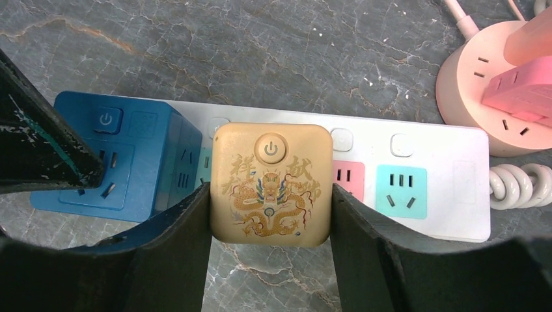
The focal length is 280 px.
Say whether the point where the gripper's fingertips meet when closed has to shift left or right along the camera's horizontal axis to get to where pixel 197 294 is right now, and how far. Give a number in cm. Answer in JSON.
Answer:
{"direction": "left", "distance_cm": 3.0}

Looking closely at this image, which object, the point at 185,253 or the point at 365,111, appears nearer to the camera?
the point at 185,253

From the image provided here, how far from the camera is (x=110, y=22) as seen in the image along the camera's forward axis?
0.805 ft

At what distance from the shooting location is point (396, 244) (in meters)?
0.071

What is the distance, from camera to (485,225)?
18.3 cm

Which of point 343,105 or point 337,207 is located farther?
point 343,105

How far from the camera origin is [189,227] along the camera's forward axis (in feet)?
0.335

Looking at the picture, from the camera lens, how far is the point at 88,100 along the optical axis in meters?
0.137

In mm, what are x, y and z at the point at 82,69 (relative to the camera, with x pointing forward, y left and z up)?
(237, 164, 74)

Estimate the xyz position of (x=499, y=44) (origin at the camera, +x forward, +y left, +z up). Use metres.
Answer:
(0.207, -0.167, 0.084)

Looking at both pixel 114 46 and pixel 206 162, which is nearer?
pixel 206 162

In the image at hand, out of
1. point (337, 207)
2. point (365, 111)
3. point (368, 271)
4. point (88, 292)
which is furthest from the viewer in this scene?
point (365, 111)

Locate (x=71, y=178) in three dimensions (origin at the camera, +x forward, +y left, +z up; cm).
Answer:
(11.9, 8.6, -0.9)

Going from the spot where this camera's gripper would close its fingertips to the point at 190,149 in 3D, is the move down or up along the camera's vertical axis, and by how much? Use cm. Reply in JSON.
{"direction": "up", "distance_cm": 2.1}

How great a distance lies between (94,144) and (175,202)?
0.049 metres

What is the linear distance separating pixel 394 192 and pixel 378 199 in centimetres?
1.2

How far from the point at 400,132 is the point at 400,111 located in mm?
44

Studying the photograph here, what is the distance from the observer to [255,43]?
0.790ft

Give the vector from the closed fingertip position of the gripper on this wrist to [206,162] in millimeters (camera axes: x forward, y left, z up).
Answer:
(39, 44, 13)

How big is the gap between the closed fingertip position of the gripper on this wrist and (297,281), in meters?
0.095

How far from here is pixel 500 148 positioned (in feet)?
0.667

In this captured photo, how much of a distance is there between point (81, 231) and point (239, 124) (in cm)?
17.0

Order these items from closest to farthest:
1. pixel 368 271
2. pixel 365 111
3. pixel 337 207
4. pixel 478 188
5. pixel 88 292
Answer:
pixel 88 292, pixel 368 271, pixel 337 207, pixel 478 188, pixel 365 111

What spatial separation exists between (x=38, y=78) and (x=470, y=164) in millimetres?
343

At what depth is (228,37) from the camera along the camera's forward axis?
242mm

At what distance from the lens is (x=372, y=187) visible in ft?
0.614

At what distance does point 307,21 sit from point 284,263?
7.94 inches
